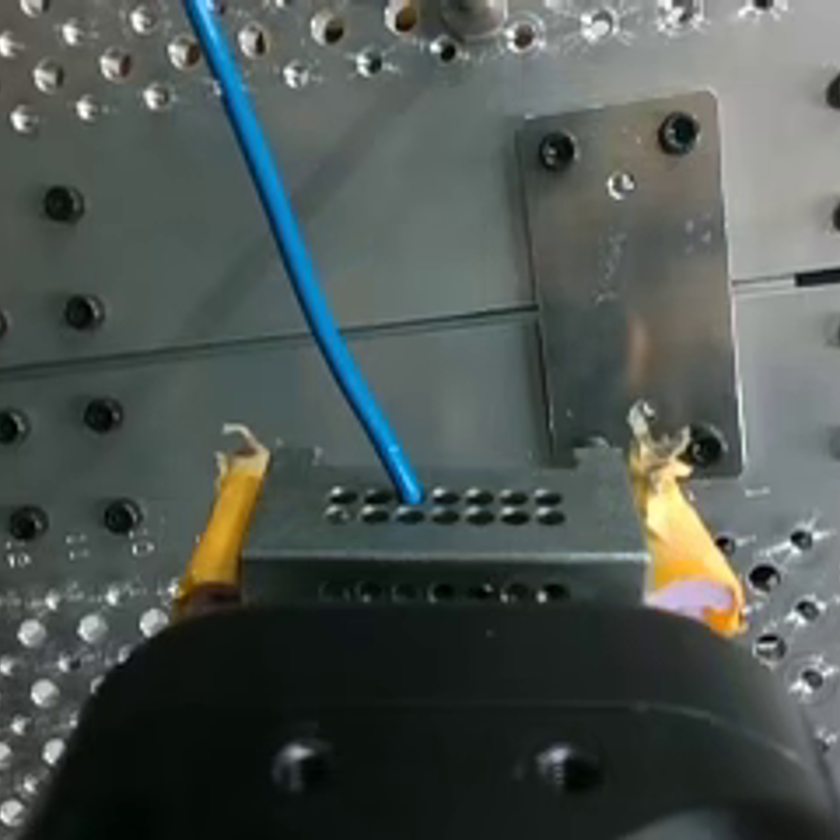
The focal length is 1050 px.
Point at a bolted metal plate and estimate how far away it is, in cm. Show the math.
Position in the image: (631, 285)
Edge pixels: (537, 299), (729, 281)
Size in pixels = √((729 - 537)² + (299 - 281)²) = 193 px
True size ≈ 5.2 cm
Depth = focal length × true size / size in pixels = 1050 × 5.2 / 193 = 28.3 cm
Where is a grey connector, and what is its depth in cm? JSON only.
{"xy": [439, 558], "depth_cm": 10.6}
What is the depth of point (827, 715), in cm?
31.5
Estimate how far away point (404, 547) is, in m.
0.107
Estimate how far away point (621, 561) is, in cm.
10.7
